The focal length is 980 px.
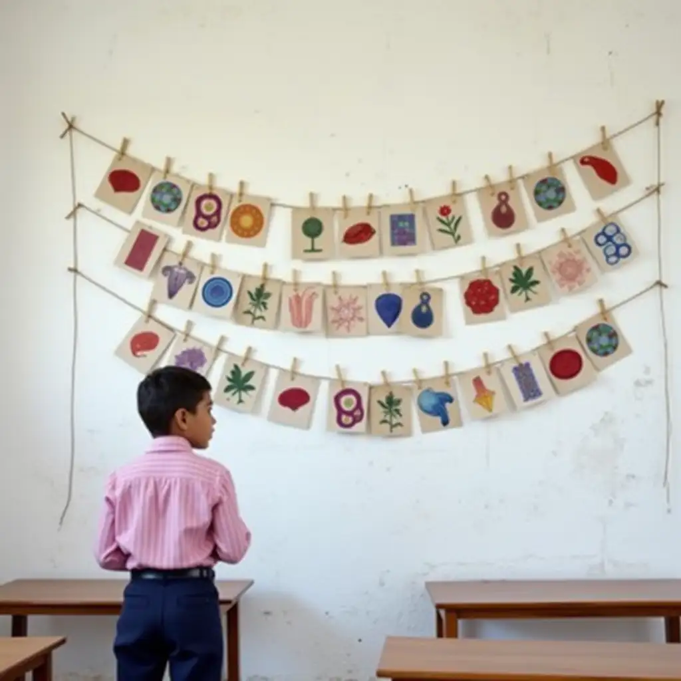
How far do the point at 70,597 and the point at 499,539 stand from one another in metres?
1.44

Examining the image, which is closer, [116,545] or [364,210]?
[116,545]

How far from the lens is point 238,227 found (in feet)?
11.5

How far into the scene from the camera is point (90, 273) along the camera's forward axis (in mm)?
3525

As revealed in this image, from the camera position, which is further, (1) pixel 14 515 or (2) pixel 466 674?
(1) pixel 14 515

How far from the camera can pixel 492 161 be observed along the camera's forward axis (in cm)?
349

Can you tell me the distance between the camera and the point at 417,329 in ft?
11.3

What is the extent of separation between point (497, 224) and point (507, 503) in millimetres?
979

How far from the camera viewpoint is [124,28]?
3.60 metres

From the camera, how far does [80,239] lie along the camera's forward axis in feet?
11.6

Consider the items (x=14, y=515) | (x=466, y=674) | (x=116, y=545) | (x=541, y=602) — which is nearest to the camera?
(x=466, y=674)

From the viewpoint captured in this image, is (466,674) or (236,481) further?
(236,481)

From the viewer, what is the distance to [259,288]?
11.4 ft

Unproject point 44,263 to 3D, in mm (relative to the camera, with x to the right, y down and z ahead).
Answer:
(-1072, -281, 3539)

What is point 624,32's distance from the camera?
3512 millimetres

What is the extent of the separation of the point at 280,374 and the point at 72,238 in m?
0.91

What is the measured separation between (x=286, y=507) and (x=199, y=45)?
171 centimetres

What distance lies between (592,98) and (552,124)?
17cm

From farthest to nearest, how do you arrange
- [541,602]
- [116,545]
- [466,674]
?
[541,602]
[116,545]
[466,674]

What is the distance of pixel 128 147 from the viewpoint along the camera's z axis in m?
3.56

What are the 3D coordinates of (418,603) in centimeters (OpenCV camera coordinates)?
(27, 91, 336)

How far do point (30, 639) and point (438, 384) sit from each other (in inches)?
65.4

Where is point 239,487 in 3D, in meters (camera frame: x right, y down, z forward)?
(-0.36, 0.52, 3.44)
